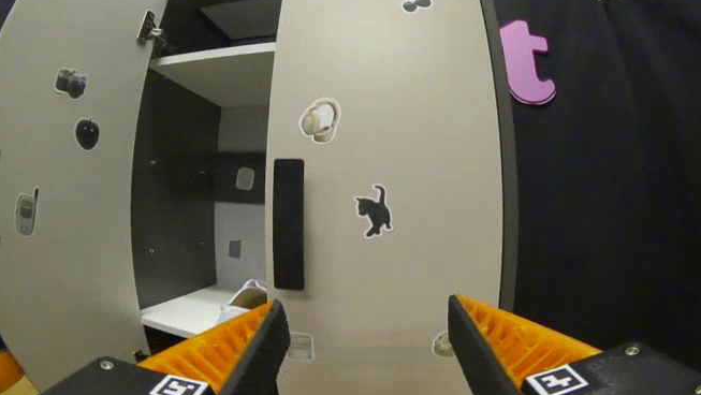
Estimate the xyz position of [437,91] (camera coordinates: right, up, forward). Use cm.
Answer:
(10.1, 13.6, 36.9)

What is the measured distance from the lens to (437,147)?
0.370 meters

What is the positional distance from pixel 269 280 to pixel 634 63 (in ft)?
3.873

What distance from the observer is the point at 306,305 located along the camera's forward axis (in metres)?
0.393

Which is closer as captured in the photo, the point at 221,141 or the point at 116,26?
the point at 116,26

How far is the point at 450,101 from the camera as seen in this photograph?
36.7 cm

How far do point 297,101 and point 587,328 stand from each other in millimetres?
1008

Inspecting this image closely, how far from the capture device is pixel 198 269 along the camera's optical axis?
2.314ft

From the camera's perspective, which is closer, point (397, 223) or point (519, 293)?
point (397, 223)

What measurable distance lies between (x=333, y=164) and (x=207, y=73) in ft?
1.158

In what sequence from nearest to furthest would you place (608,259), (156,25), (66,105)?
(66,105) < (156,25) < (608,259)

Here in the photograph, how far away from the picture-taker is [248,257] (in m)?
0.788

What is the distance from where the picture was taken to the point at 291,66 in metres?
0.395

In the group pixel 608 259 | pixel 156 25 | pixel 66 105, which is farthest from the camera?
pixel 608 259

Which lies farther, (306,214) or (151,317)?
(151,317)

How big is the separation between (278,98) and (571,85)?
2.802 feet

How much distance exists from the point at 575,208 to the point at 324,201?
74.8 cm

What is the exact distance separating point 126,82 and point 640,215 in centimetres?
126.3

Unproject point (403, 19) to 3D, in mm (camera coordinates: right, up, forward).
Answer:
(67, 252, 375)

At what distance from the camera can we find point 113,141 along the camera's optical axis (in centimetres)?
41.7

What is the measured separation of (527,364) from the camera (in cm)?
9.5

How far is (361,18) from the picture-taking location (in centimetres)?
38.3

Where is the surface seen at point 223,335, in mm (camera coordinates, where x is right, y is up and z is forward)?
(-52, -68, 128)
